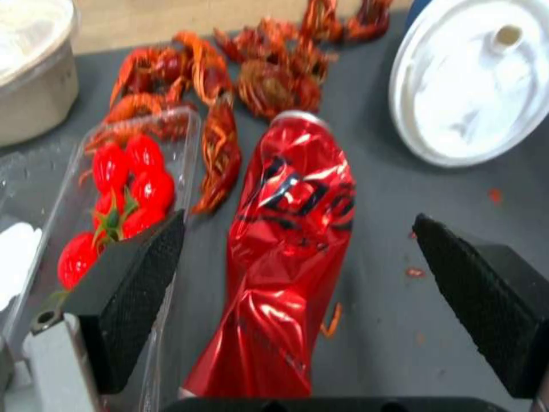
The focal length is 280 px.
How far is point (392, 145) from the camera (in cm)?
21.7
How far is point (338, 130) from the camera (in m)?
0.23
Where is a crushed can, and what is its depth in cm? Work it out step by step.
Position in the image: (286, 251)
Endpoints: (227, 248), (336, 281)
Span in the image = sqrt((336 - 227)^2 + (281 - 248)^2) = 114 px
Actual span ≈ 6.1 cm
Depth = focal length * actual span / span in the image = 280 * 6.1 / 114 = 15.0 cm
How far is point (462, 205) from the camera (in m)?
0.18
